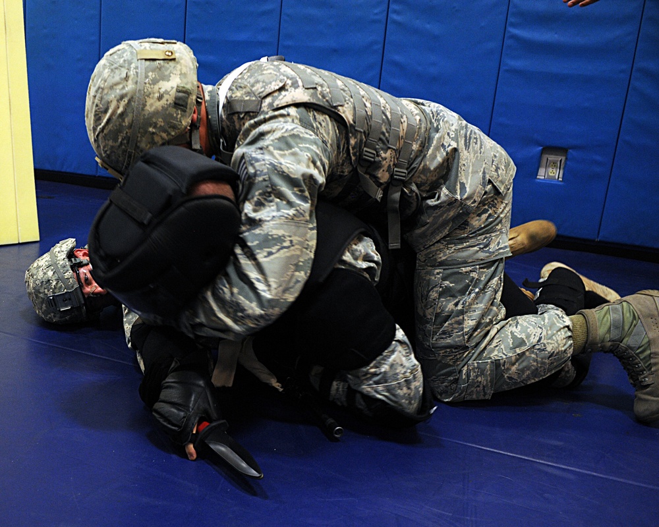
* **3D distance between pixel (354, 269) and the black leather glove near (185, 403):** 0.37 m
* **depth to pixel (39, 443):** 1.52 m
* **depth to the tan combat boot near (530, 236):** 2.34 m
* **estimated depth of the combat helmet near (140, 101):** 1.56 m
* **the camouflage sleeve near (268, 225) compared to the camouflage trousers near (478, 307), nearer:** the camouflage sleeve
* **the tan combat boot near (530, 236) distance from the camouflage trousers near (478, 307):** 0.63 m
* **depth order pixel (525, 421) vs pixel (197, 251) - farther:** pixel (525, 421)
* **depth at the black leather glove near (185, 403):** 1.53 m
